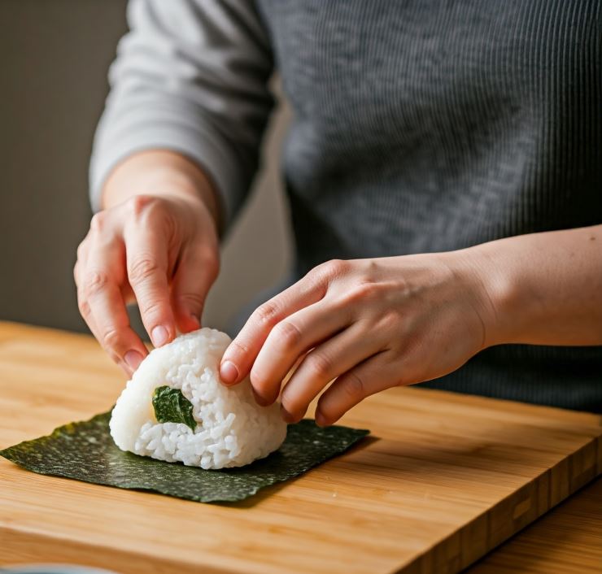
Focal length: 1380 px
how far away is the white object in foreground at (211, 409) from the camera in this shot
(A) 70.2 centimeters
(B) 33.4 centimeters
(A)
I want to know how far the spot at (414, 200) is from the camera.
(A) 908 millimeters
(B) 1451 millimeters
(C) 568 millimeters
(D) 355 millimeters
(A)
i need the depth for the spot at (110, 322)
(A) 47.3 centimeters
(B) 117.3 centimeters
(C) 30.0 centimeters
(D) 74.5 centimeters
(D)
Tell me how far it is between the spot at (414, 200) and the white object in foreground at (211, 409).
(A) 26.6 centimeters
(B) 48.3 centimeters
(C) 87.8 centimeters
(A)
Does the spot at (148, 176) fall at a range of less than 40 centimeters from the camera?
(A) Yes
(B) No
(B)
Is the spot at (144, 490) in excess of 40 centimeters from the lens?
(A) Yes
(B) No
(A)
